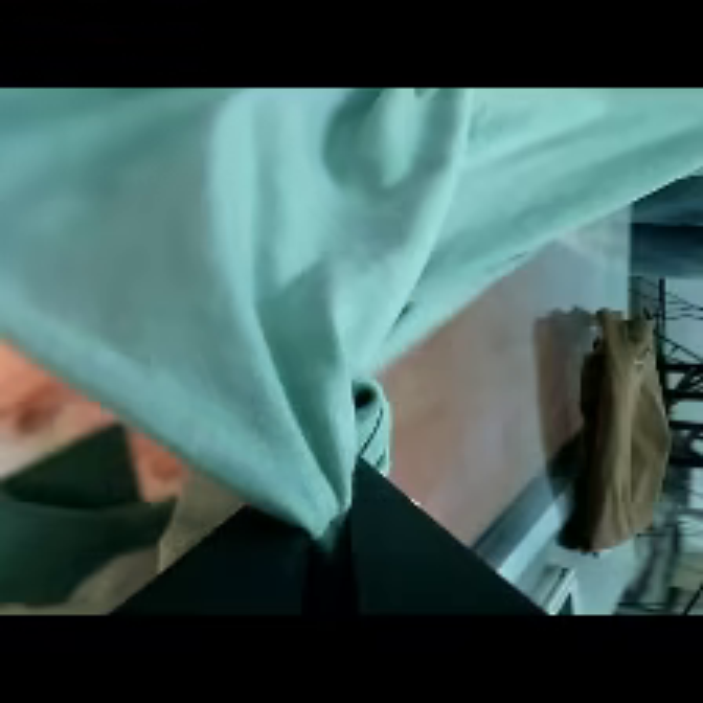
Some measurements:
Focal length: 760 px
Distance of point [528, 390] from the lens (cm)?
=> 89.0
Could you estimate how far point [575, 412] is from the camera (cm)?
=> 102.0
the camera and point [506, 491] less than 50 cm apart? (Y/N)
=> N
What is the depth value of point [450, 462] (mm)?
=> 743
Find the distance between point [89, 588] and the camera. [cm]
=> 40.0
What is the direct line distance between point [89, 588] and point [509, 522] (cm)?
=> 57.9
